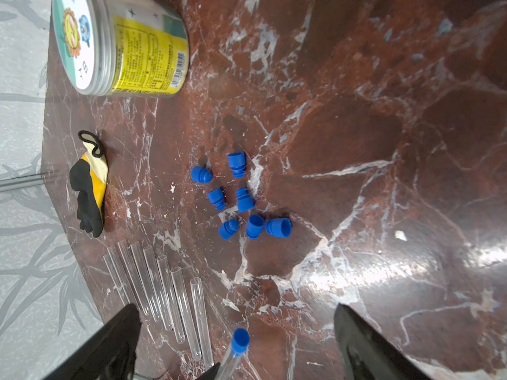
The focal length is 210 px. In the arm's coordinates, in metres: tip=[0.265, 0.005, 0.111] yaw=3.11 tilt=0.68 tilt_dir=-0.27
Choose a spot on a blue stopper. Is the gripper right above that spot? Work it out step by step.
Blue stopper: pixel (279, 227)
Where the gripper would land: (317, 224)
Error right in the picture ≈ -0.026 m
Error up in the picture ≈ -0.006 m
Picture right, in the arm's axes = (cos(yaw), sin(yaw)) = (cos(3.11), sin(3.11)) = (-1.000, 0.032)
Picture up, in the arm's axes = (-sin(yaw), cos(yaw)) = (-0.032, -1.000)
Move = error right × picture right + error up × picture up = -0.026 × (-1.000, 0.032) + (-0.006) × (-0.032, -1.000) = (0.026, 0.005) m
New position = tip + move = (0.265, 0.005) + (0.026, 0.005) = (0.291, 0.010) m
Distance to move = √(0.026² + 0.005²) = 0.026 m
Lined up (within 0.02 m)? 0.026 ≥ 0.02, so no
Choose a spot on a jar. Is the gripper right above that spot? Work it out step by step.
Jar: pixel (120, 40)
Where the gripper would land: (317, 224)
Error right in the picture ≈ -0.141 m
Error up in the picture ≈ 0.129 m
Picture right, in the arm's axes = (cos(yaw), sin(yaw)) = (cos(3.11), sin(3.11)) = (-1.000, 0.032)
Picture up, in the arm's axes = (-sin(yaw), cos(yaw)) = (-0.032, -1.000)
Move = error right × picture right + error up × picture up = -0.141 × (-1.000, 0.032) + 0.129 × (-0.032, -1.000) = (0.137, -0.134) m
New position = tip + move = (0.265, 0.005) + (0.137, -0.134) = (0.402, -0.129) m
Distance to move = √(0.137² + (-0.134)²) = 0.192 m
Lined up (within 0.02 m)? 0.192 ≥ 0.02, so no
